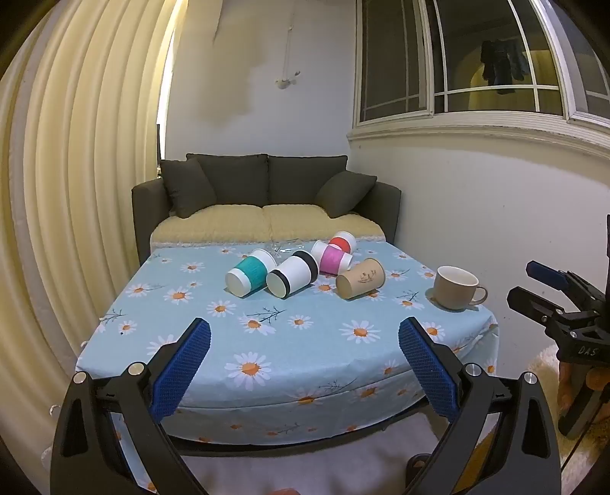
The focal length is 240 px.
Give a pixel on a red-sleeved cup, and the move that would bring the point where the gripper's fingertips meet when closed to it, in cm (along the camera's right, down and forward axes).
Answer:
[342,243], offset (9.4, -6.6, 48.0)

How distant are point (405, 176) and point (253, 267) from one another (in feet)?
3.271

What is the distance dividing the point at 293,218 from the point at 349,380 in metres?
0.951

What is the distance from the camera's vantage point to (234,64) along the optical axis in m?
1.223

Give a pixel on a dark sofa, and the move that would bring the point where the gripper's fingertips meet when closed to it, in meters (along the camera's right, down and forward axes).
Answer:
[267,198], offset (-0.254, -0.403, 1.365)

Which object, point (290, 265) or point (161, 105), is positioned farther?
point (161, 105)

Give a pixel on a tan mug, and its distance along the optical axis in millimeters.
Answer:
[456, 291], 396 millimeters

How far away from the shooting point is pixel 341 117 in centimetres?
155.6

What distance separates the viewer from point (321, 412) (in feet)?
1.038

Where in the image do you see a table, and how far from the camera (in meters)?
[290,354], 0.309 meters

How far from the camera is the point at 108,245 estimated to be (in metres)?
0.857

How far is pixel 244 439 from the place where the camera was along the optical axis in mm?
323

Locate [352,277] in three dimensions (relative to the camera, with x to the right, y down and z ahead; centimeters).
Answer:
(8.8, 4.3, 44.5)

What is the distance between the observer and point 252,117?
142.7 cm

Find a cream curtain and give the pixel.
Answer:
(76, 171)

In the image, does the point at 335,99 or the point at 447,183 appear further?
the point at 335,99

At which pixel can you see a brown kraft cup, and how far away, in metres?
(360, 284), 0.445 metres

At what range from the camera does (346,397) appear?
1.020 feet

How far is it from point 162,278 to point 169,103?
1.526 m

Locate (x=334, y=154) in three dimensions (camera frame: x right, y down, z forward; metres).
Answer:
(0.215, -0.762, 1.663)

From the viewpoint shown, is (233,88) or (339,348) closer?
(339,348)

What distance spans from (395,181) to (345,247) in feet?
2.607

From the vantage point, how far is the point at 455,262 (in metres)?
0.837
